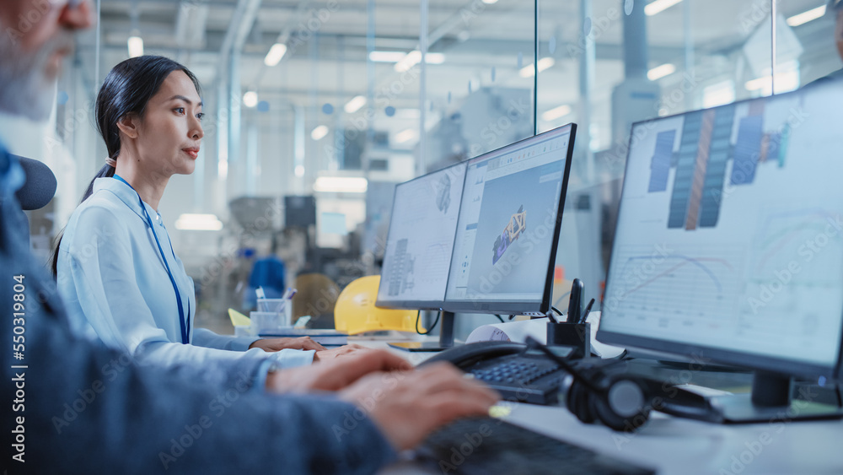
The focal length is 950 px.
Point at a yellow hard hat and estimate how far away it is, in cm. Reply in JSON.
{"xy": [366, 311], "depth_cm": 230.0}
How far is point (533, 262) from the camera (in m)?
1.47
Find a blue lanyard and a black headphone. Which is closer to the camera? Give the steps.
Blue lanyard: pixel (169, 272), depth ≈ 163.2 cm
Black headphone: pixel (620, 394), depth ≈ 106.3 cm
Compare the depths: 106.3 < 163.2
Closer: black headphone
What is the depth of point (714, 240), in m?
1.15
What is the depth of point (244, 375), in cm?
122.9
